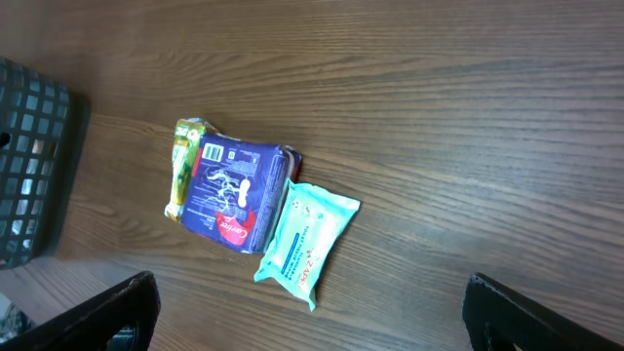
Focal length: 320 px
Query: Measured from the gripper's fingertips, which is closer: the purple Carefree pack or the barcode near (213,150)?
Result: The purple Carefree pack.
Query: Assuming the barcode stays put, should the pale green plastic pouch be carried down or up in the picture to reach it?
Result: Up.
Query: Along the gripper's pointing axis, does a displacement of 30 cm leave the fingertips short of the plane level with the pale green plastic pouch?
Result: No.
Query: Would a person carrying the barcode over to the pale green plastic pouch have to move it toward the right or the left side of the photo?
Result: Right.
